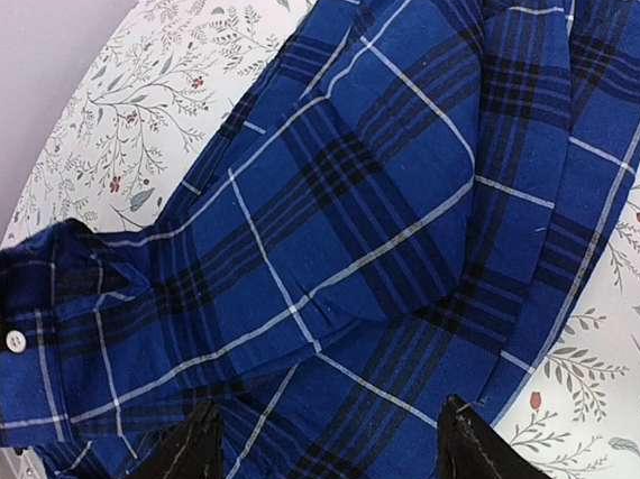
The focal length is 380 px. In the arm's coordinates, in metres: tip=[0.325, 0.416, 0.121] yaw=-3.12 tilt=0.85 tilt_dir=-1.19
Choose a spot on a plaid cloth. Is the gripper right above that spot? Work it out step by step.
Plaid cloth: at (378, 246)
Where the gripper would land: (403, 382)
Offset right in the image ≈ -0.003 m
Offset up in the image ≈ 0.067 m
Image right, in the arm's axes = (cos(yaw), sin(yaw)) = (cos(-3.12), sin(-3.12)) = (-1.000, -0.022)
Image up, in the arm's axes = (-sin(yaw), cos(yaw)) = (0.022, -1.000)
Move = offset right × image right + offset up × image up = -0.003 × (-1.000, -0.022) + 0.067 × (0.022, -1.000) = (0.004, -0.067) m
Target = tip + move = (0.325, 0.416) + (0.004, -0.067) = (0.329, 0.349) m
Distance to move = √(0.004² + (-0.067)²) = 0.067 m
Lined up (within 0.02 m)? 0.067 ≥ 0.02, so no
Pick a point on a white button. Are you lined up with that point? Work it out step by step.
White button: at (14, 340)
Where the gripper would land: (403, 382)
Offset right in the image ≈ -0.196 m
Offset up in the image ≈ 0.011 m
Image right, in the arm's axes = (cos(yaw), sin(yaw)) = (cos(-3.12), sin(-3.12)) = (-1.000, -0.022)
Image up, in the arm's axes = (-sin(yaw), cos(yaw)) = (0.022, -1.000)
Move = offset right × image right + offset up × image up = -0.196 × (-1.000, -0.022) + 0.011 × (0.022, -1.000) = (0.196, -0.007) m
Target = tip + move = (0.325, 0.416) + (0.196, -0.007) = (0.521, 0.409) m
Distance to move = √(0.196² + (-0.007)²) = 0.196 m
Lined up (within 0.02 m)? 0.196 ≥ 0.02, so no
